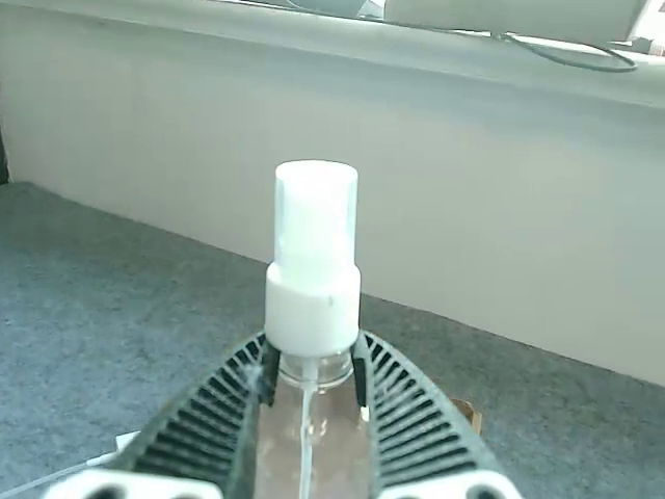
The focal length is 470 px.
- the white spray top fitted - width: 1.8 centimeters.
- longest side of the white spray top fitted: 4.6 centimeters.
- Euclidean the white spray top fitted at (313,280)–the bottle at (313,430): 4.1 centimeters.
